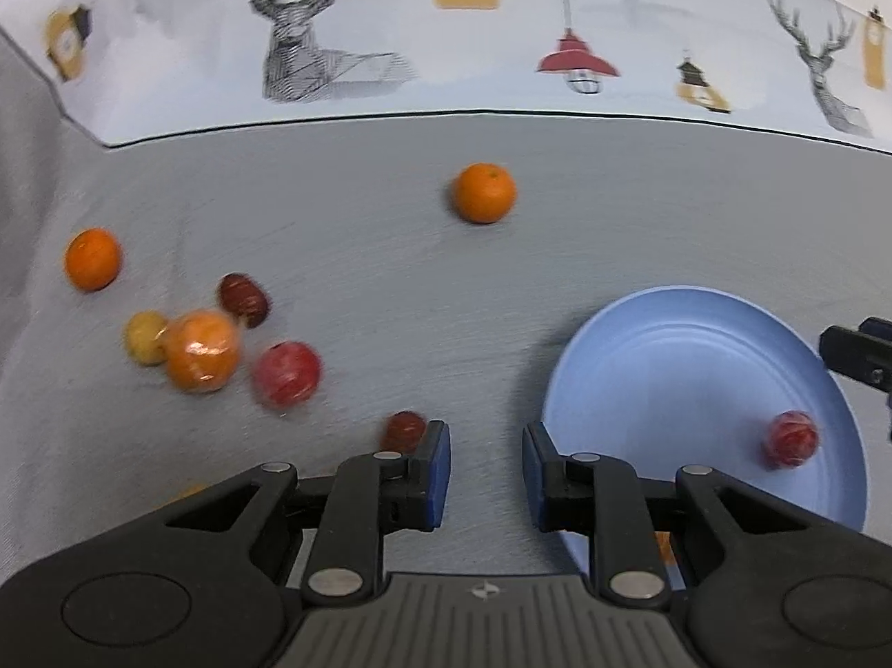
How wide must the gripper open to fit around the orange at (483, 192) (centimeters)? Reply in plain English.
To grasp the orange at (483, 192), the gripper must open about 4 centimeters.
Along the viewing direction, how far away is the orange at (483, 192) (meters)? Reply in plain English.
Seen from the camera, the orange at (483, 192) lies at a depth of 0.31 meters.
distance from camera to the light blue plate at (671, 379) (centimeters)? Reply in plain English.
The distance from the camera to the light blue plate at (671, 379) is 27 centimeters.
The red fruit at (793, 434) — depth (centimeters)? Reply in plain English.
From the lens, the red fruit at (793, 434) is about 23 centimeters away.
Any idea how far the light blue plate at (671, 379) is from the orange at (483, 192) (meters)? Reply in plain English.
The 3D distance between the light blue plate at (671, 379) and the orange at (483, 192) comes to 0.16 meters.
